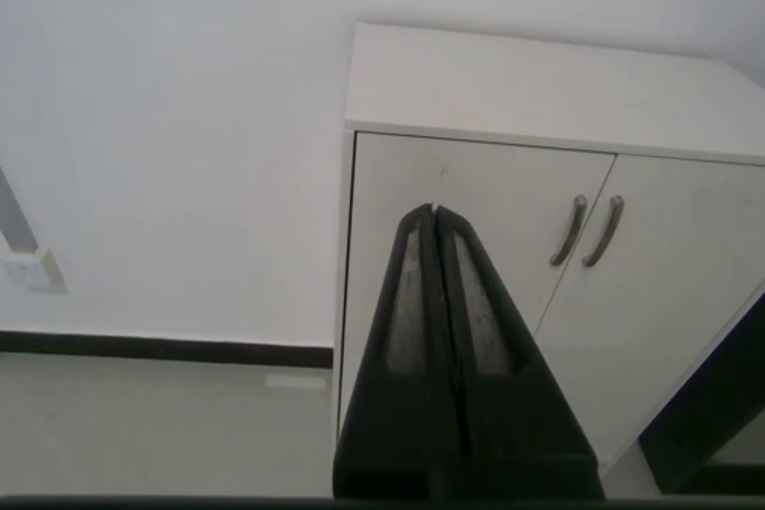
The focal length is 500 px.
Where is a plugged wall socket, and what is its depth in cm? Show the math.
Location: (29, 267)
Edges: (10, 277), (56, 266)
Apparent size = sqrt((56 - 10)^2 + (277 - 266)^2) = 47 px
Physical size ≈ 7.2 cm
Depth = focal length * physical size / apparent size = 500 * 7.2 / 47 = 76.6 cm
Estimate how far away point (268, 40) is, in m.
0.572
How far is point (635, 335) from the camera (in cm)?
55.6
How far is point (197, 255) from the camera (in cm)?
78.3
